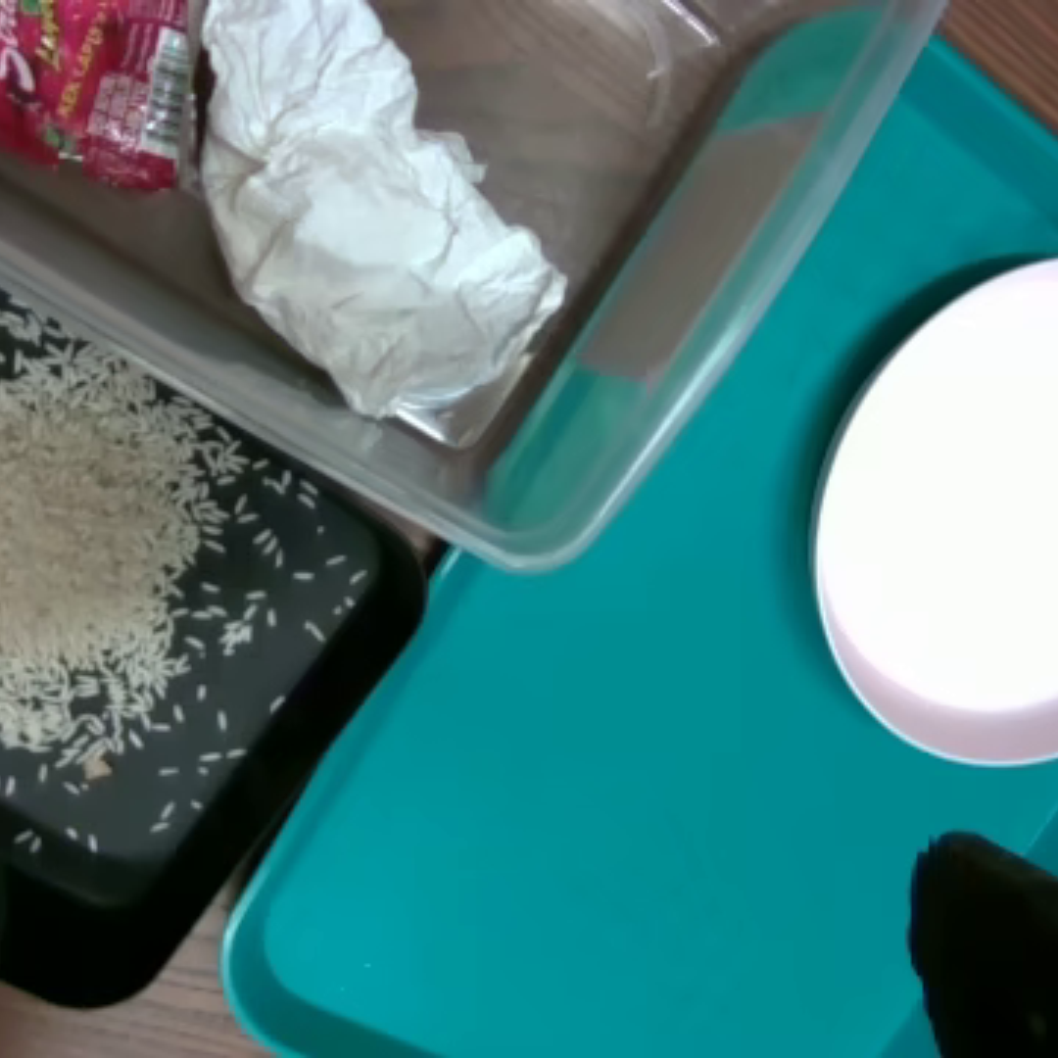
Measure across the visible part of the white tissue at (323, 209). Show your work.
Actual size ≈ 6.4 cm
Endpoints: (234, 274), (427, 136)
Apparent size = sqrt((427 - 234)^2 + (274 - 136)^2) = 237 px
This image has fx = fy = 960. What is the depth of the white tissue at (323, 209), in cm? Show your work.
Depth = focal length * actual size / apparent size = 960 * 6.4 / 237 = 25.9 cm
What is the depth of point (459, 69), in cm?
29.1
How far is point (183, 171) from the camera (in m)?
0.276
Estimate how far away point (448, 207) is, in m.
0.255
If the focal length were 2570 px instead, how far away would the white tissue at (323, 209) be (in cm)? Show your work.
Depth = focal length * actual size / apparent size = 2570 * 6.4 / 237 = 69.4 cm
